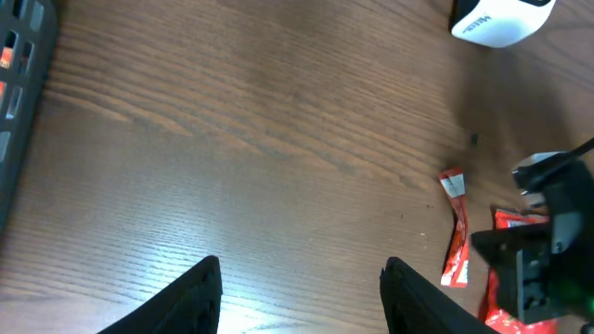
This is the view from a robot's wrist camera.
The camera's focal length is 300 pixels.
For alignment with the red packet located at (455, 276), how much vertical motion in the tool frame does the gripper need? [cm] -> 22.5 centimeters down
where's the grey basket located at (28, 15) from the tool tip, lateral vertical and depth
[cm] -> 20.3 centimeters left, 7.6 centimeters up and 18.0 centimeters forward
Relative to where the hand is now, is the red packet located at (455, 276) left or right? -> Right
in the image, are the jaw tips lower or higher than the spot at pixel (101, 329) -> Higher
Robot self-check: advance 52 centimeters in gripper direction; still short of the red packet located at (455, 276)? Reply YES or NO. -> NO
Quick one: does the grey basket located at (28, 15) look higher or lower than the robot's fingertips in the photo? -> Higher
